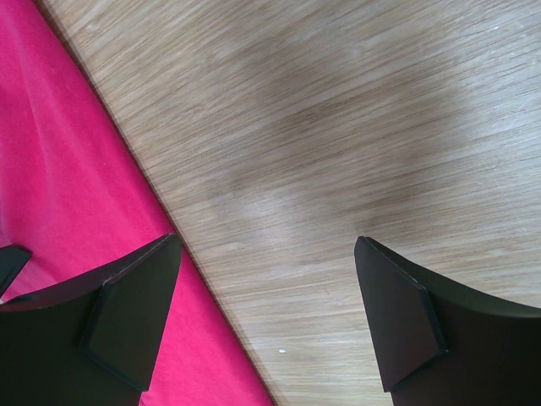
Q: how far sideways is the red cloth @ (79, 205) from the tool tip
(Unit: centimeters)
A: 12 cm left.
